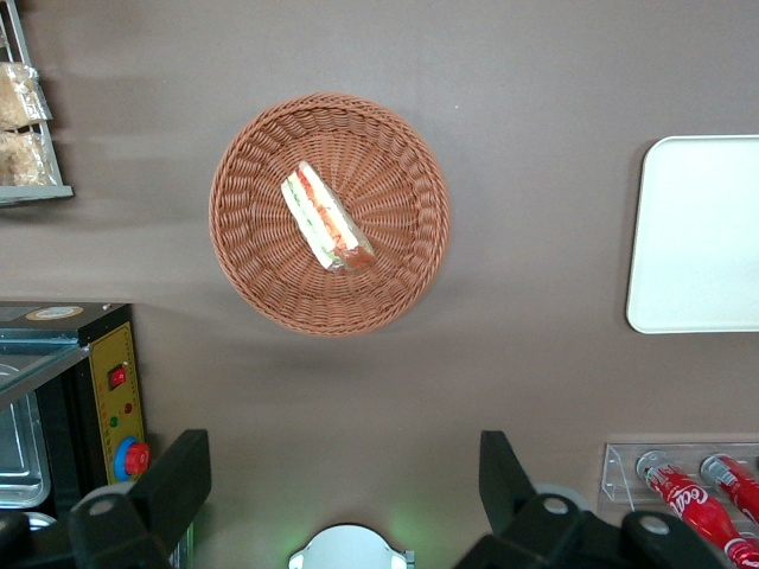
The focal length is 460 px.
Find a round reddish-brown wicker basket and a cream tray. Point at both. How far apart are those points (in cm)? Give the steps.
Round reddish-brown wicker basket: at (391, 167), depth ≈ 58.1 cm
Cream tray: at (707, 237), depth ≈ 61.7 cm
Gap across the image ≈ 43.5 cm
Depth gap = 61.7 − 58.1 = 3.6 cm
Straight-line distance = √(gap across the image² + depth gap²) = √(43.5² + 3.6²) = 43.6 cm
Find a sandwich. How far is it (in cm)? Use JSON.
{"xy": [326, 219], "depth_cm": 51.2}
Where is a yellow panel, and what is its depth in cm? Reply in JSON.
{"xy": [112, 391], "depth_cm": 58.7}
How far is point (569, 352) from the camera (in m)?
0.658
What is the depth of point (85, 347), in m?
0.536
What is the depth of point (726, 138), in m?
0.585
